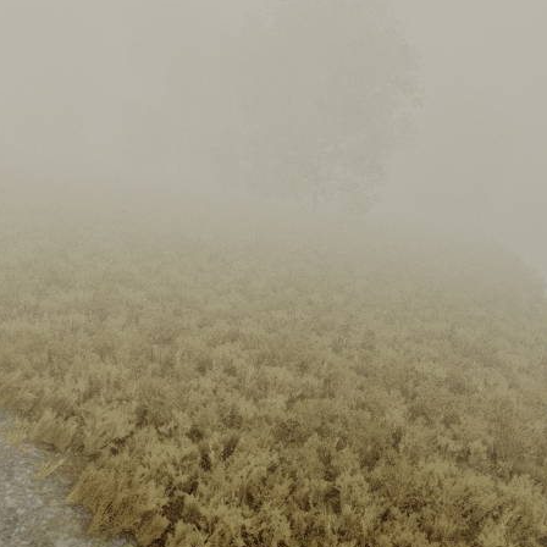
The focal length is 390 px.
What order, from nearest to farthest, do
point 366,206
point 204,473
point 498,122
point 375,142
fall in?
point 204,473 < point 375,142 < point 366,206 < point 498,122

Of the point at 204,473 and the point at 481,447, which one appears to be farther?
the point at 481,447

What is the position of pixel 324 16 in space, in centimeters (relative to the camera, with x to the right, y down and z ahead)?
(358, -1761, 2878)

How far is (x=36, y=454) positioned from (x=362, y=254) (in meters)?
17.8

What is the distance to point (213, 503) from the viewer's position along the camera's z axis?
3.99 metres

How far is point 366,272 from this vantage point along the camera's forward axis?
15.3 meters

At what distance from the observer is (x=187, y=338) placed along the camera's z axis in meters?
7.20

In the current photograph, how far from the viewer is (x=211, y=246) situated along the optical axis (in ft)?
54.7

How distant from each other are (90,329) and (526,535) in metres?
8.05

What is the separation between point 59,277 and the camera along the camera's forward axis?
9.93 metres

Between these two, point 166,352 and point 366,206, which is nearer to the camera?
point 166,352

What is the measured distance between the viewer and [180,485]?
181 inches

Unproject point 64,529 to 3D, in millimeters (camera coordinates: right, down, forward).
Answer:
(-1906, 2339, 3428)

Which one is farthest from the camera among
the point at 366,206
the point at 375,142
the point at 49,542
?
the point at 366,206

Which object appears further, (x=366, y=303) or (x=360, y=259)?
(x=360, y=259)

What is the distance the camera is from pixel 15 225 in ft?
45.9

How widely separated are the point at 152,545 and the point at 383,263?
16216mm
